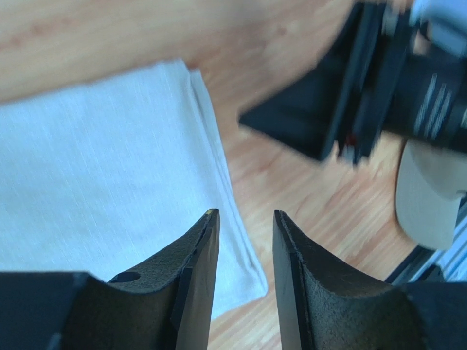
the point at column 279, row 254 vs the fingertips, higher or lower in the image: lower
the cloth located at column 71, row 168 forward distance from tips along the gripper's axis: 8.7 cm
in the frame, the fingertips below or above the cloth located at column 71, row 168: below
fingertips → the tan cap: 38.6 cm
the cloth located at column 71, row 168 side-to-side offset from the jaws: 14.3 cm to the left
